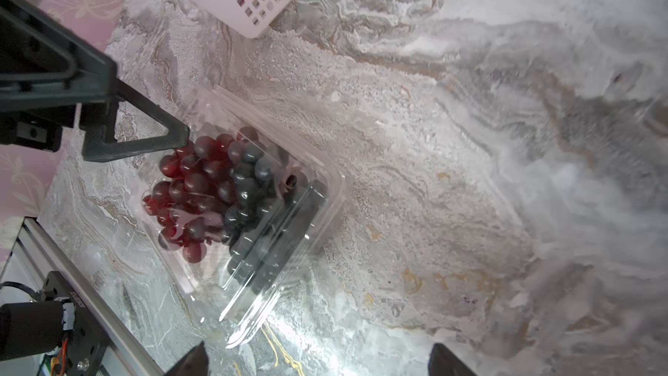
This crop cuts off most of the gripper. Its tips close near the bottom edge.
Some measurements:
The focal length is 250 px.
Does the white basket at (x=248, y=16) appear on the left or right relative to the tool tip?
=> left
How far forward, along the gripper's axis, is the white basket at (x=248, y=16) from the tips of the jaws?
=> 25.7 centimeters
